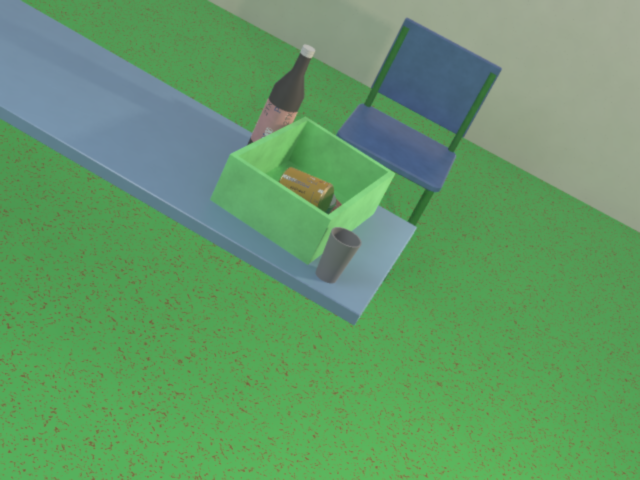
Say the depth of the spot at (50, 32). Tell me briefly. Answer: About 9.1 feet from the camera.
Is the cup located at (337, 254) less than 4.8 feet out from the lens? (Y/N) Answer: N
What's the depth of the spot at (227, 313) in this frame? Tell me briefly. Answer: Around 12.3 feet.
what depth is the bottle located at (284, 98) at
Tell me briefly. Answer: Roughly 8.5 feet from the viewpoint.
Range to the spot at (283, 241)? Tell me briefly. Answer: Somewhere near 7.8 feet.
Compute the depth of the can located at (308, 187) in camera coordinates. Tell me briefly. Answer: The depth is 8.0 feet.
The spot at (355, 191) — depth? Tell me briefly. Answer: I'd say 8.8 feet.
